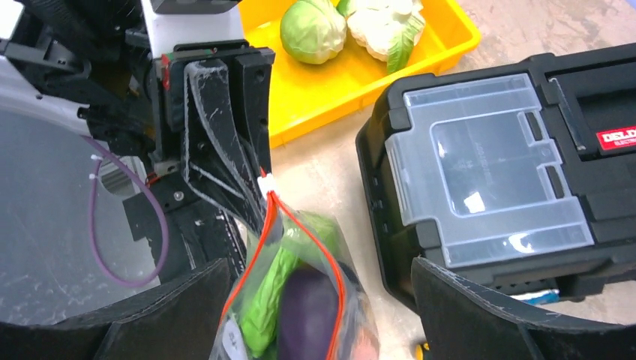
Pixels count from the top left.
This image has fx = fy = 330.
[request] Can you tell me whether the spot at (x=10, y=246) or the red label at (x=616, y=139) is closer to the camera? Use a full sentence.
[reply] Of the two, the spot at (x=10, y=246) and the red label at (x=616, y=139), the one nearest the camera is the red label at (x=616, y=139).
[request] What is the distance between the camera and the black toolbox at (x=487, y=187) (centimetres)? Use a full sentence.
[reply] From the lens, the black toolbox at (x=487, y=187) is about 23.7 cm away.
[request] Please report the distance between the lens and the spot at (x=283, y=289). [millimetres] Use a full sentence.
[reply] The depth of the spot at (x=283, y=289) is 306 mm.
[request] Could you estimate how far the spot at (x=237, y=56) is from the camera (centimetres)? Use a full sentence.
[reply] The range from the camera to the spot at (x=237, y=56) is 19.6 cm.
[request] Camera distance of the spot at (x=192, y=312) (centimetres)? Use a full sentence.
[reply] In this image, the depth of the spot at (x=192, y=312) is roughly 9.9 cm.
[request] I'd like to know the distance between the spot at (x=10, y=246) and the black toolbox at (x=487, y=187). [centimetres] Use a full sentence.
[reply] Between the spot at (x=10, y=246) and the black toolbox at (x=487, y=187), the distance is 62.2 cm.
